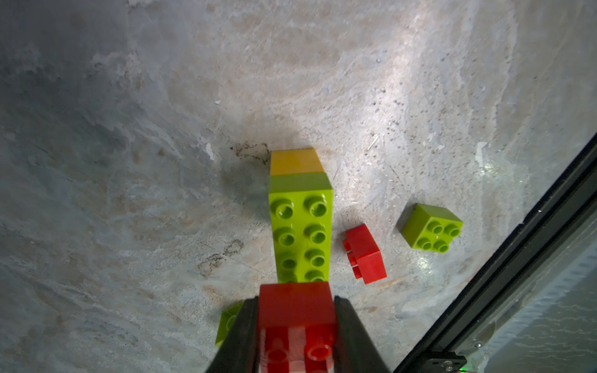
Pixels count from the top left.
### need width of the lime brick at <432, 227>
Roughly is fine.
4 cm

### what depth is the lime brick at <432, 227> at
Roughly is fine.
17 cm

